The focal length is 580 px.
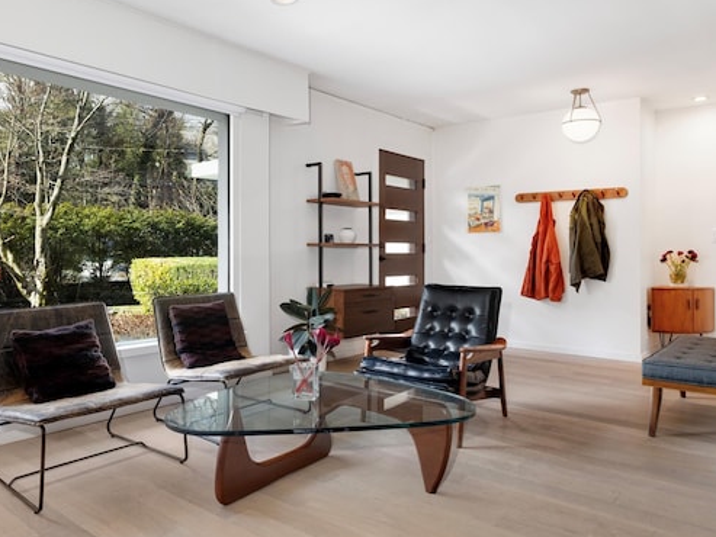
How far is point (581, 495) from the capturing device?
269 cm

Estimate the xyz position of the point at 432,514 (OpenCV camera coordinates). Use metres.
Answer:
(0.31, 1.03, 2.46)

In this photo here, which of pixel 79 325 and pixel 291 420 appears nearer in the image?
pixel 291 420

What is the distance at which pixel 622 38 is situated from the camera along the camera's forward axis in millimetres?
4359

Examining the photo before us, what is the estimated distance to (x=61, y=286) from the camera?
372 centimetres

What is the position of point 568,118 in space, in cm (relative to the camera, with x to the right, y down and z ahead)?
(193, -139, 543)

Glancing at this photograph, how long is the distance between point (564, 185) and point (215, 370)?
15.1 ft

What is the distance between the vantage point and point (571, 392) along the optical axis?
4.64 m

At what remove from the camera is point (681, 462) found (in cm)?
315

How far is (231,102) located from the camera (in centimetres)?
438

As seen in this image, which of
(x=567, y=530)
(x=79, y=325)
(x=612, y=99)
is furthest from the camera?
(x=612, y=99)

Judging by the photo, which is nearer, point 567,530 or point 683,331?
point 567,530

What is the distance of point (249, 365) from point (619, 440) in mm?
2245

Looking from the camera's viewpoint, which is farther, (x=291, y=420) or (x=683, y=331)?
(x=683, y=331)

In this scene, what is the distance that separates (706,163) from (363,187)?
3.63 metres

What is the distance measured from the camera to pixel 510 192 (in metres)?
6.85

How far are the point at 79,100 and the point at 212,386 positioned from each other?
2231 millimetres

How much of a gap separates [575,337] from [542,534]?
4449mm

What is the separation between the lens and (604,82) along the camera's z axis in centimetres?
547

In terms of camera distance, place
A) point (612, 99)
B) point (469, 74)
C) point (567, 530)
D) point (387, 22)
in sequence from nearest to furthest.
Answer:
1. point (567, 530)
2. point (387, 22)
3. point (469, 74)
4. point (612, 99)

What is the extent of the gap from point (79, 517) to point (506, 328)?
5.37 m

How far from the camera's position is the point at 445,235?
23.9ft

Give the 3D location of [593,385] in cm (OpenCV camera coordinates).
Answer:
(192, 96, 491)
